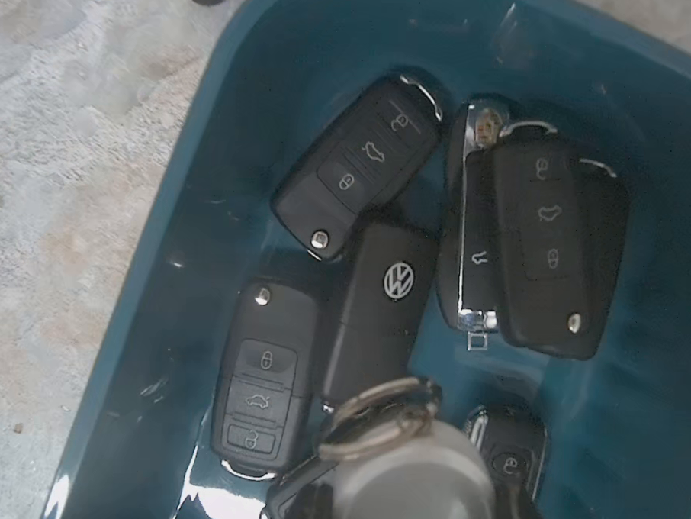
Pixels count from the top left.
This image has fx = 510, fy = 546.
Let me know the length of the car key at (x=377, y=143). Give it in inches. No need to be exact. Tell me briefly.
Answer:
About 3in.
